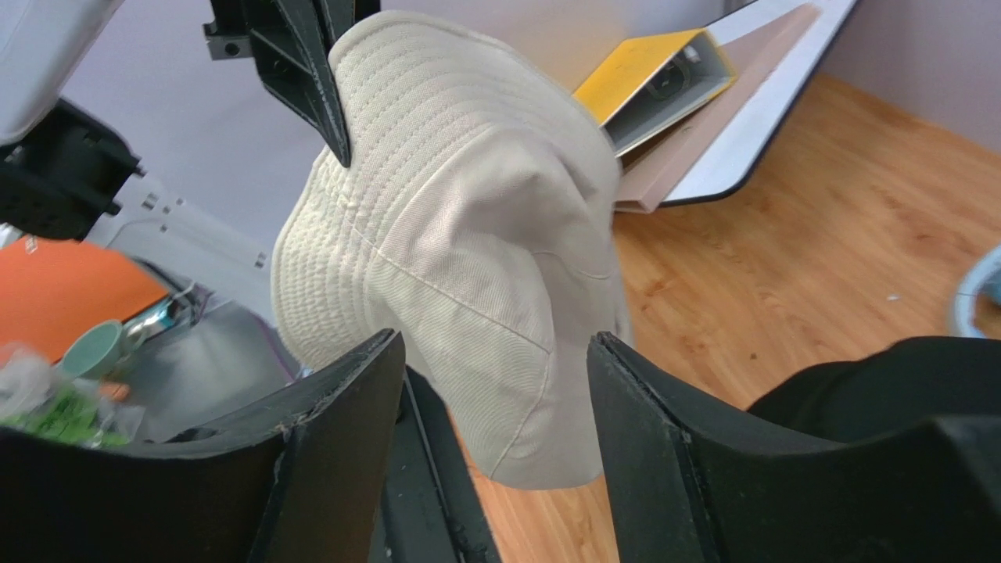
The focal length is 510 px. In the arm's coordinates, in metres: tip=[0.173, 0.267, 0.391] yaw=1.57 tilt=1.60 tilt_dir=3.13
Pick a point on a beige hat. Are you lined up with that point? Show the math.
Beige hat: pixel (470, 234)
Going straight down, the gripper lands at: (557, 464)
Gap right in the picture ≈ -0.011 m
Gap up in the picture ≈ 0.057 m
Picture right, in the arm's axes = (cos(yaw), sin(yaw)) = (cos(1.57), sin(1.57)) = (0.001, 1.000)
Picture up, in the arm's axes = (-sin(yaw), cos(yaw)) = (-1.000, 0.001)
Move = gap right × picture right + gap up × picture up = -0.011 × (0.001, 1.000) + 0.057 × (-1.000, 0.001) = (-0.057, -0.011) m
New position = tip + move = (0.173, 0.267) + (-0.057, -0.011) = (0.116, 0.256) m
Distance to move = √((-0.057)² + (-0.011)²) = 0.058 m
Lined up (within 0.02 m)? 0.058 ≥ 0.02, so no
